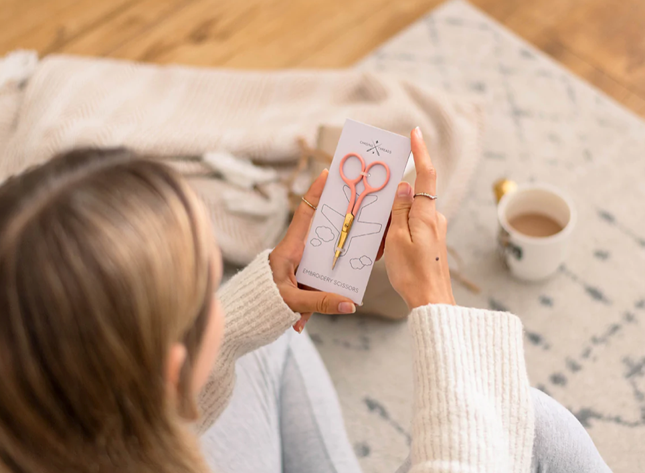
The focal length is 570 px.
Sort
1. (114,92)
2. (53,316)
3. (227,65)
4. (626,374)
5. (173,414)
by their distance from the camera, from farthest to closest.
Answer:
(227,65), (114,92), (626,374), (173,414), (53,316)

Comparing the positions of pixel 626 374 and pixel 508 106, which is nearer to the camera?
pixel 626 374

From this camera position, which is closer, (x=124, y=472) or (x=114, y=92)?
(x=124, y=472)

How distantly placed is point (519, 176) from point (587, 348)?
0.38 m

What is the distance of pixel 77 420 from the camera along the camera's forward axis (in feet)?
1.37

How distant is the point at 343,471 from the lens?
722 millimetres

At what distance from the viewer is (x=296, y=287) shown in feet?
2.28

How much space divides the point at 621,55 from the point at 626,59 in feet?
0.06

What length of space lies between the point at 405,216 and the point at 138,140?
0.63 m

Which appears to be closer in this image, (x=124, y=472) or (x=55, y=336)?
(x=55, y=336)

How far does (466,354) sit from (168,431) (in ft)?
0.96

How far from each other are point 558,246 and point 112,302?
77 centimetres

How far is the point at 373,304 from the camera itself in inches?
39.3

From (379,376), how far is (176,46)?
101 centimetres

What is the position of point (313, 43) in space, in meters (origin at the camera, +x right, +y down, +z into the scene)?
(-0.02, -0.49, 1.47)

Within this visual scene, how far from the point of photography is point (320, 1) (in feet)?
5.07

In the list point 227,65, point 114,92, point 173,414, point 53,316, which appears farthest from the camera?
point 227,65

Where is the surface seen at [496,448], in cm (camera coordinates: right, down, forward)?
(17, 20, 55)

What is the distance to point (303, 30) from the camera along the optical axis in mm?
1502

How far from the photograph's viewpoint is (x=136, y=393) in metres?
0.43

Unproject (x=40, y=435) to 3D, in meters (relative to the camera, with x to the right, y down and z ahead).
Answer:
(-0.20, 0.14, 0.41)

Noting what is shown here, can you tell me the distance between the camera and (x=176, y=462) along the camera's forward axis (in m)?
0.49

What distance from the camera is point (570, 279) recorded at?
1067 mm
